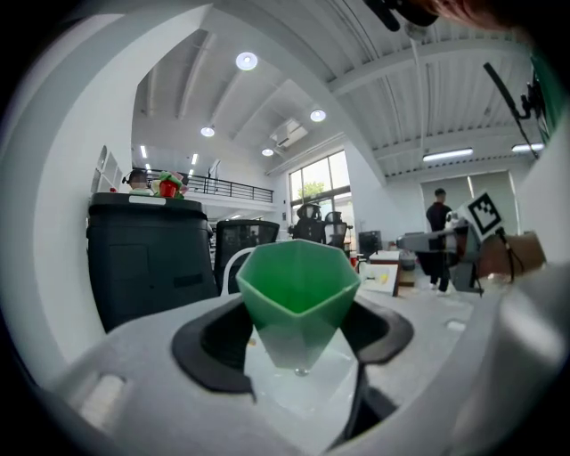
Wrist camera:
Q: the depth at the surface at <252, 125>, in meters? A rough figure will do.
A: 5.03 meters
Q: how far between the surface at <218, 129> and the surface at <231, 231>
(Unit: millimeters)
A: 6725 millimeters
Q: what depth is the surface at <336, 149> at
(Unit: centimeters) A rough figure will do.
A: 533 centimeters
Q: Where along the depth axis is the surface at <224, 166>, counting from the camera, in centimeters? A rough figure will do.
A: 575 centimeters
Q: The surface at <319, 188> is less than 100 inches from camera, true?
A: no
